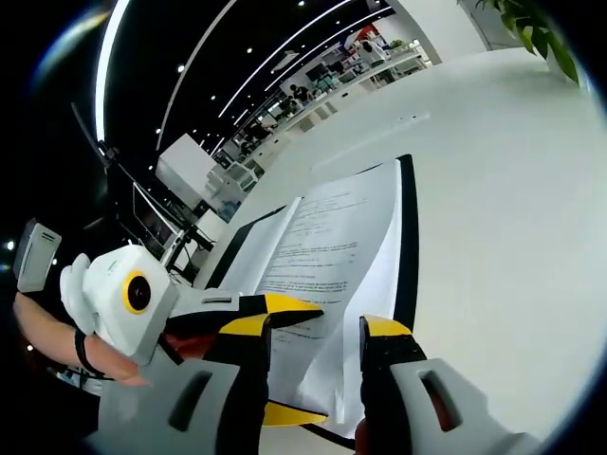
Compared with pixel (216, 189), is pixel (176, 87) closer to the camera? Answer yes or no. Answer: yes
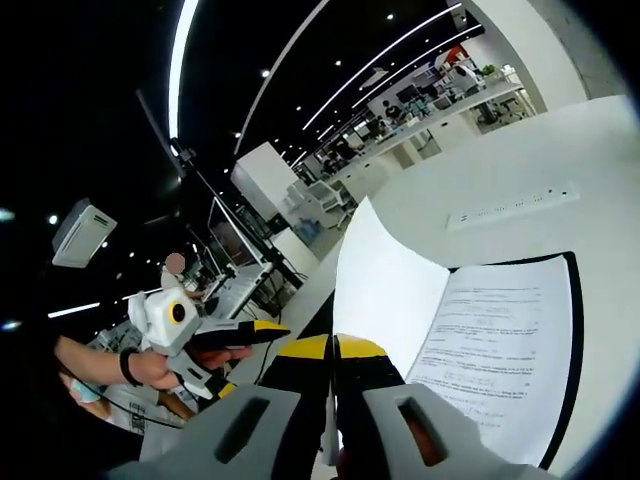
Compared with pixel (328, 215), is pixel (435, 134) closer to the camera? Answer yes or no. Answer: yes
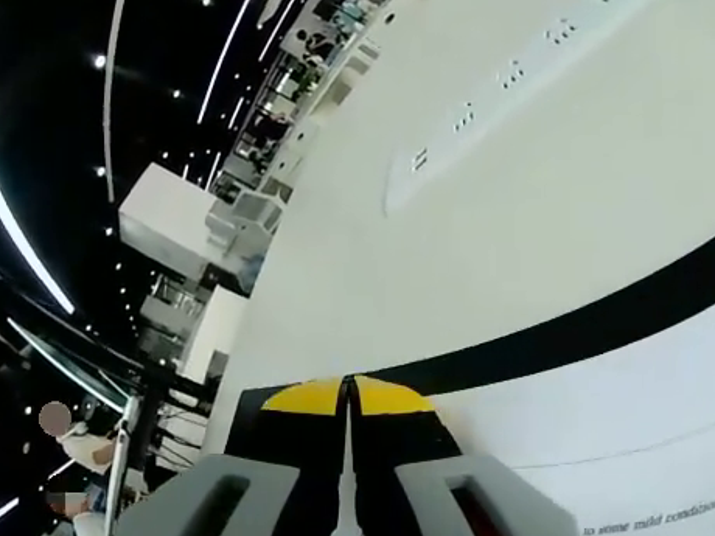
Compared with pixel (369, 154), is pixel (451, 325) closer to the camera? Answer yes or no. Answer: yes
